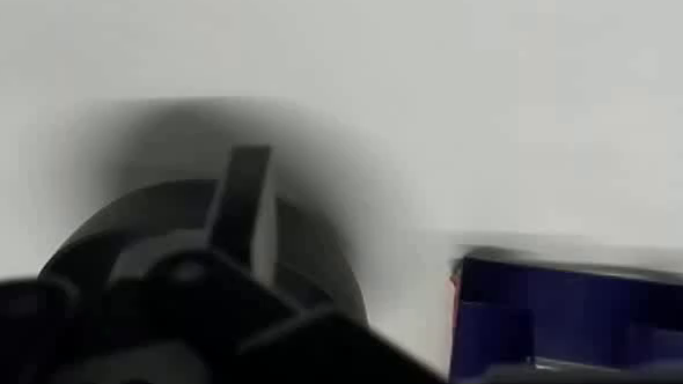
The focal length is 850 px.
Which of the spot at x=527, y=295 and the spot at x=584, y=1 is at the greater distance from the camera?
spot at x=527, y=295
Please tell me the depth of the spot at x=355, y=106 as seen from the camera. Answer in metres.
0.388
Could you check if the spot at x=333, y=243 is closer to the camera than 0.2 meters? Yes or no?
No
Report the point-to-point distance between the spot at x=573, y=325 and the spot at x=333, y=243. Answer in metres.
0.128
